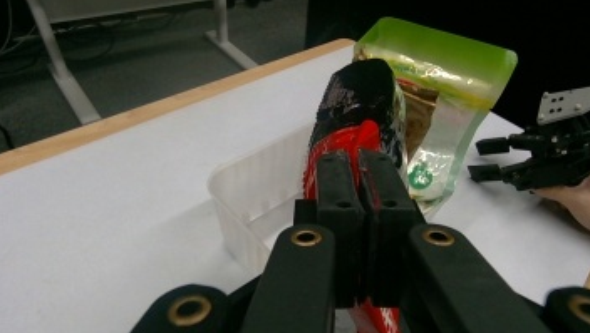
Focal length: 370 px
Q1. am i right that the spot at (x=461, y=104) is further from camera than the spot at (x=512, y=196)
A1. no

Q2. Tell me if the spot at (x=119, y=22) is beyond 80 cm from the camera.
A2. yes

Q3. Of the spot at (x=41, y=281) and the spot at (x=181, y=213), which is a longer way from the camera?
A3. the spot at (x=181, y=213)

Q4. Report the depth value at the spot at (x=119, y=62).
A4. approx. 174 cm

